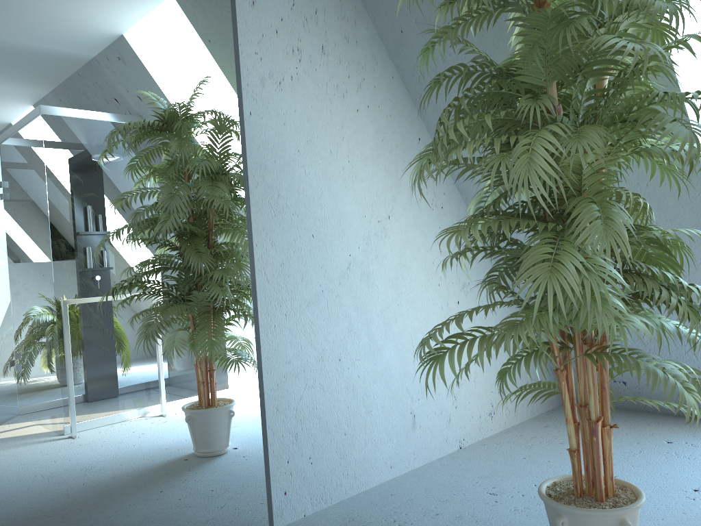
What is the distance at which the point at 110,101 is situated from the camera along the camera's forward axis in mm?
1913

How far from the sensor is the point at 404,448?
2738mm

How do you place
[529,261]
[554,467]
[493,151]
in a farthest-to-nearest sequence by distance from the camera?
[554,467] → [493,151] → [529,261]

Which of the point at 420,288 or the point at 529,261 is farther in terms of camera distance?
the point at 420,288

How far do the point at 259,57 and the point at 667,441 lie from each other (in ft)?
8.33

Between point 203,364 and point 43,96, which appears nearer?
point 43,96

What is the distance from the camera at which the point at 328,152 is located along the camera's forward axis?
8.24ft

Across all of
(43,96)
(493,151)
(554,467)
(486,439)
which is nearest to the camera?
(493,151)

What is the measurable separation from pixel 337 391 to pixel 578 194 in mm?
1286

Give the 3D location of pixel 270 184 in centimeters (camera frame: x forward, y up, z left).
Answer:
(230, 30, 30)

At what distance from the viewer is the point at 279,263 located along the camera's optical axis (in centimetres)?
231

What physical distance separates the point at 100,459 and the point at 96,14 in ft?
4.50

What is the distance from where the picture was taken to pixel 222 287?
7.07 ft

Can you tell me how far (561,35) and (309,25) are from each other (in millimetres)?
1264

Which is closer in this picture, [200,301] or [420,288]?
[200,301]

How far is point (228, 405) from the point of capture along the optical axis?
7.05ft

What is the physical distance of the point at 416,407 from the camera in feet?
9.20

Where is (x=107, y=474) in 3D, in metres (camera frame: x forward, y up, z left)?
(1.85, -0.64, 0.74)

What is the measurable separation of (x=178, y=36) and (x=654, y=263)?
1701 millimetres

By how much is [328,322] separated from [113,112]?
1.12m

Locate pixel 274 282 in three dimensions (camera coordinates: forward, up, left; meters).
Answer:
(2.29, -0.07, 0.29)

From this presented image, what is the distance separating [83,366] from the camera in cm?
182

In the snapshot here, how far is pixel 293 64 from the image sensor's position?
2.41 m
